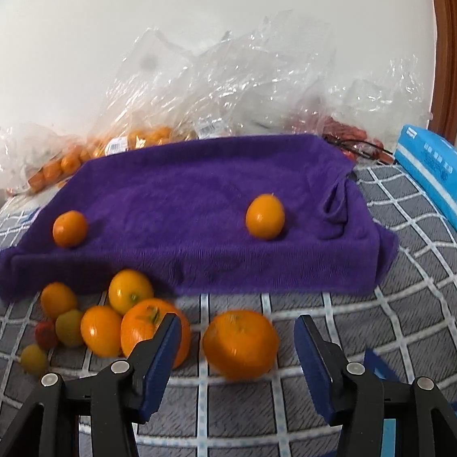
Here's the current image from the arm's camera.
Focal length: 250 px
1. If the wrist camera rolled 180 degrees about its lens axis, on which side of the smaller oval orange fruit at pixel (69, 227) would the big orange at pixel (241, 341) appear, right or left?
left
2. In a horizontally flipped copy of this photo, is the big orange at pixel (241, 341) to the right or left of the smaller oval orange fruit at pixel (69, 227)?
left
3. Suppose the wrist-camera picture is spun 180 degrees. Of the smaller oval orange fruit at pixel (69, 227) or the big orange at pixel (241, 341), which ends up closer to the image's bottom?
the smaller oval orange fruit
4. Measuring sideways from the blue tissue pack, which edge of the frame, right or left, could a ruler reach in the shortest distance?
right
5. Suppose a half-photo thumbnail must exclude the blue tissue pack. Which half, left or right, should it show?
left
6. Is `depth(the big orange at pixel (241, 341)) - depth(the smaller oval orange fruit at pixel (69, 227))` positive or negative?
negative
